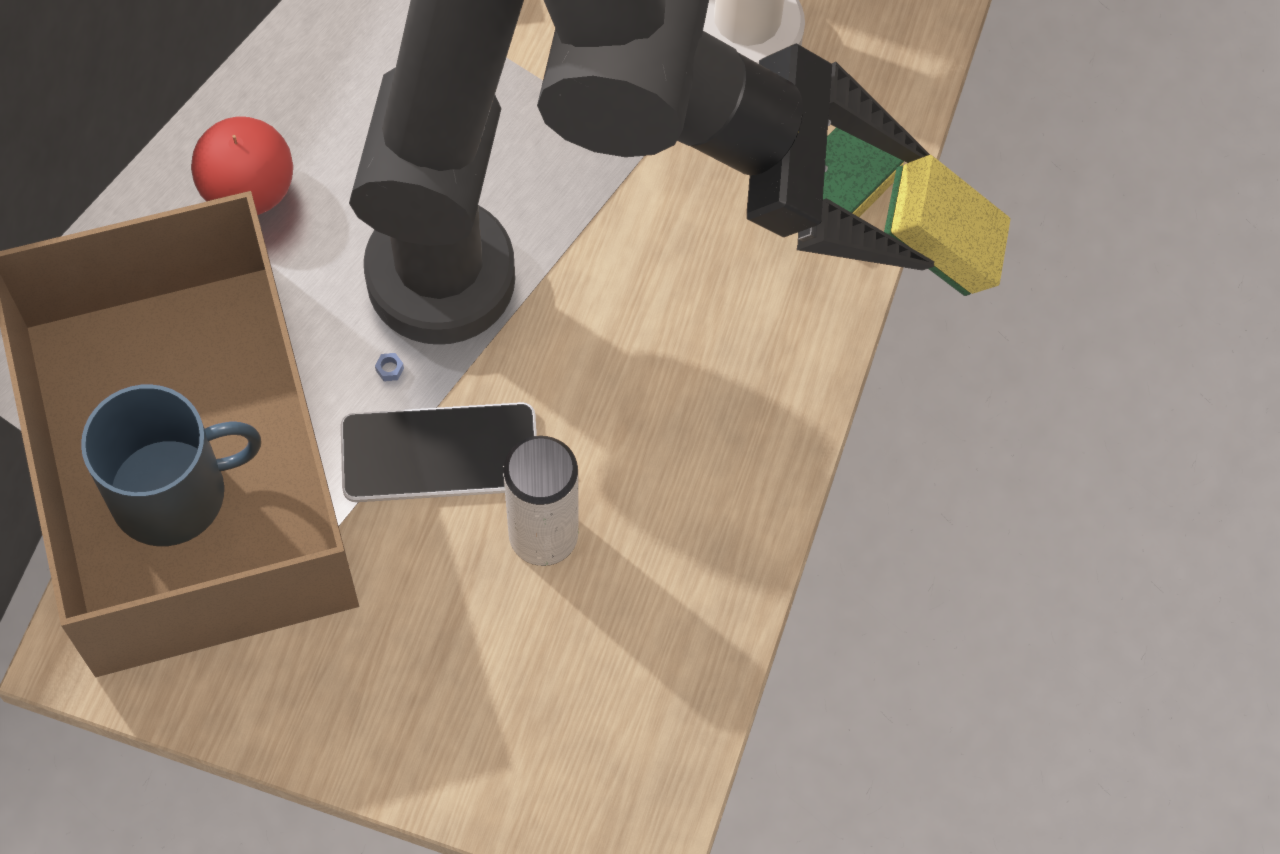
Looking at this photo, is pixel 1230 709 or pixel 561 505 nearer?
pixel 561 505

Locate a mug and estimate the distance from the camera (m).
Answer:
(153, 456), 1.728 m

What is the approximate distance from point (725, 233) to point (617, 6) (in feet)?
1.70

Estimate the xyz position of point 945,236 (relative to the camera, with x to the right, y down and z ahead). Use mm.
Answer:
(210, -131, 1551)

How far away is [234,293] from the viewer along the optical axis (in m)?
1.79

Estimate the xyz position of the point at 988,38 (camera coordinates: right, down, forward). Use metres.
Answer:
(0.455, -0.508, 2.945)

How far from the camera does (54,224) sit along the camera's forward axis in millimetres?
2382

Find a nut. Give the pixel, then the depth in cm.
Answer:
[389, 359], 176.7 cm

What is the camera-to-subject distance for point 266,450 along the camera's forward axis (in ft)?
5.70

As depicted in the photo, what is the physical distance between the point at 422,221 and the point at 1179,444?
1381 millimetres

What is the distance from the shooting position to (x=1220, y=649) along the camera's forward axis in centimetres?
261.6

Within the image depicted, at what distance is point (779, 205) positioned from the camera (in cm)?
144.6

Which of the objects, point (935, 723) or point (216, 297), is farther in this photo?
point (935, 723)

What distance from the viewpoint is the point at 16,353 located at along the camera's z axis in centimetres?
166.3

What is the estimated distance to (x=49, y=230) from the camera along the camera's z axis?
237.4 centimetres

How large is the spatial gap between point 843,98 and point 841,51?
1.293 ft

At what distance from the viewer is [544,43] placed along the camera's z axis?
6.219 feet

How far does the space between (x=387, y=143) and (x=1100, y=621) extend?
52.69 inches

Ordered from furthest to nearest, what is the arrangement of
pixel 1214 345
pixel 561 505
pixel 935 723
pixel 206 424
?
pixel 1214 345, pixel 935 723, pixel 206 424, pixel 561 505
